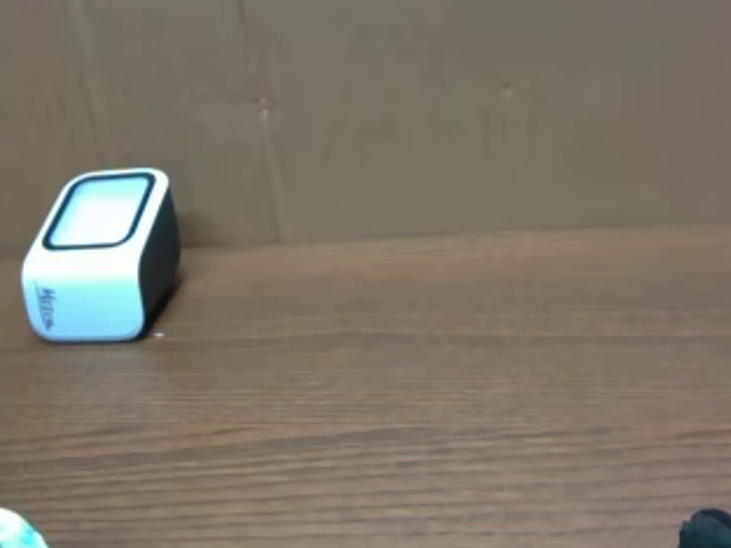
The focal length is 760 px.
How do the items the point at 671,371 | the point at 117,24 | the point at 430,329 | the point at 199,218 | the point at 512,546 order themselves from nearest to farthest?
the point at 512,546, the point at 671,371, the point at 430,329, the point at 117,24, the point at 199,218

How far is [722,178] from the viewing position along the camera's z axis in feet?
1.917

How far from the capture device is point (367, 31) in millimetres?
569

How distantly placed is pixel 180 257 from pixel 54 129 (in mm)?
155

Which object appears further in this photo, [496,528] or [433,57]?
[433,57]

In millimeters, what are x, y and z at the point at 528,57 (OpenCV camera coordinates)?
(119, -160, 564)

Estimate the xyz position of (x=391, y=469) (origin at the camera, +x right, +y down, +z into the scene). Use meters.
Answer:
(0.012, 0.098, 0.382)

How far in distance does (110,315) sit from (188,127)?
18.8 cm

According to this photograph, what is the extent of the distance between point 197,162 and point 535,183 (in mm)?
278

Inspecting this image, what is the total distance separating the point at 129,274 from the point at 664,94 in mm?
402

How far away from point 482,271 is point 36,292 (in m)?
0.320

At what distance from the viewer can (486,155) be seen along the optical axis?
599 mm

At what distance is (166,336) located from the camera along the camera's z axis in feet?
1.725

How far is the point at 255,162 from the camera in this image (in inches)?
24.70

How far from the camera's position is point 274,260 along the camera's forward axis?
2.044 feet

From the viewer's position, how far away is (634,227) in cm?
60.8

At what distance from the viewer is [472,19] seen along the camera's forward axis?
55.6 cm

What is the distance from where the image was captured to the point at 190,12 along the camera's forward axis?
57.9cm

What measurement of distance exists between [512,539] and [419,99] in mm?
356

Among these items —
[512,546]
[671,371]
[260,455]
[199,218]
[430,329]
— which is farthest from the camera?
[199,218]

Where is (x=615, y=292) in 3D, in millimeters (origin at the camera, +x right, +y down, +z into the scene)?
(166, 12, 519)

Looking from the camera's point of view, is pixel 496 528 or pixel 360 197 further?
pixel 360 197

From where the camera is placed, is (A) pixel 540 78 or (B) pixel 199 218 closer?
(A) pixel 540 78
